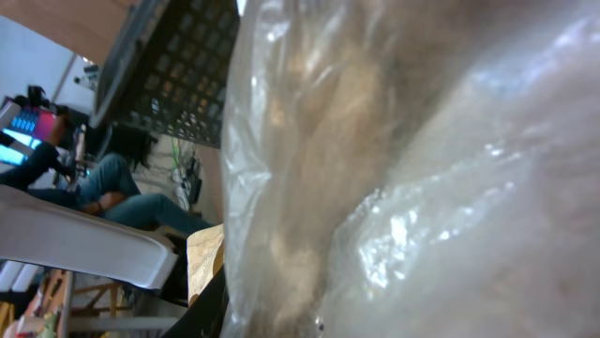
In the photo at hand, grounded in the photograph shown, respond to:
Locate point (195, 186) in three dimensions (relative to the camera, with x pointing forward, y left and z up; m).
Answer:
(2.339, 0.784, -0.144)

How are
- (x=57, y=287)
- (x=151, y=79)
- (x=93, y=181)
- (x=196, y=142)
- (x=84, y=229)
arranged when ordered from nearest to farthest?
(x=84, y=229), (x=151, y=79), (x=196, y=142), (x=57, y=287), (x=93, y=181)

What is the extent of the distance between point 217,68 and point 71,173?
77.79 inches

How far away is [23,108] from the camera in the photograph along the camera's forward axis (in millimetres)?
1878

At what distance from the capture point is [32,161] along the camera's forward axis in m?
1.622

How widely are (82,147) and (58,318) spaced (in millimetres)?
1453

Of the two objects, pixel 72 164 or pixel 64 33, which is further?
pixel 72 164

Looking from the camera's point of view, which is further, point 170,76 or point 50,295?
point 50,295

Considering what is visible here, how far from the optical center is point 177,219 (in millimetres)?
1672

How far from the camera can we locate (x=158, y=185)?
2.830 m

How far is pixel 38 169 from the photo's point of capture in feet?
5.415

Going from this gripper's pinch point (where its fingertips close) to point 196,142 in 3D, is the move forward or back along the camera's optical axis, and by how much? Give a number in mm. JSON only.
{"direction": "forward", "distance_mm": 492}

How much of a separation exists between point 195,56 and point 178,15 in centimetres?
6.5

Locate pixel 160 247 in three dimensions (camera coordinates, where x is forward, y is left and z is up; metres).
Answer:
(0.375, 0.169, -0.099)

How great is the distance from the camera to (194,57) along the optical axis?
1.595 feet

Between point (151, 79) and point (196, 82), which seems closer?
point (151, 79)

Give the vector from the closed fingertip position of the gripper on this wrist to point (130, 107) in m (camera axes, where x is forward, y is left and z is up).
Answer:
(0.384, 0.264, 0.130)

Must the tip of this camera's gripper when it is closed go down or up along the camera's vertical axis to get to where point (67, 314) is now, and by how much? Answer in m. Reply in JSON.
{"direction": "down", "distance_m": 0.536}

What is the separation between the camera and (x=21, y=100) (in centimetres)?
186.8

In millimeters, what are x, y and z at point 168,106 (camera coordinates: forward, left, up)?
(513, 218, 103)

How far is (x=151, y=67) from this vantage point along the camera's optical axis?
1.512 feet

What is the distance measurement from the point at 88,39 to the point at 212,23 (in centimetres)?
39.3

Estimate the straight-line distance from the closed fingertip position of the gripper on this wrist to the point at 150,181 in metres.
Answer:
3.245

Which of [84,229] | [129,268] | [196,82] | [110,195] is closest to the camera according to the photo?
[84,229]

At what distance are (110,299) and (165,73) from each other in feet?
7.795

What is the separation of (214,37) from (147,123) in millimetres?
182

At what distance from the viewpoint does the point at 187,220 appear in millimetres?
1705
